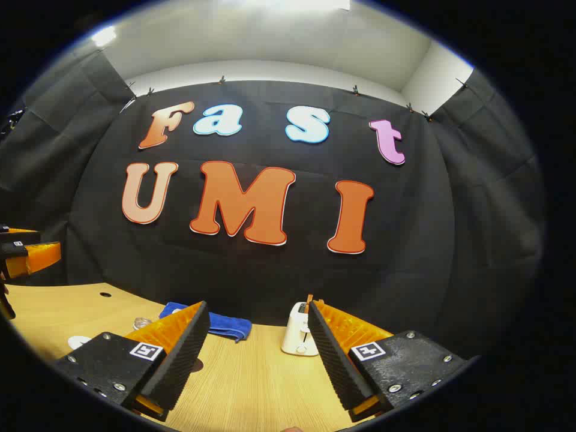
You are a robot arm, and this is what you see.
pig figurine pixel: not in view
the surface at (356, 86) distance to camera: 79.1 centimeters
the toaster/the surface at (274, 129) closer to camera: the toaster
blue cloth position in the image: (230, 325)
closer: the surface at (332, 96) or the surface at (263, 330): the surface at (263, 330)
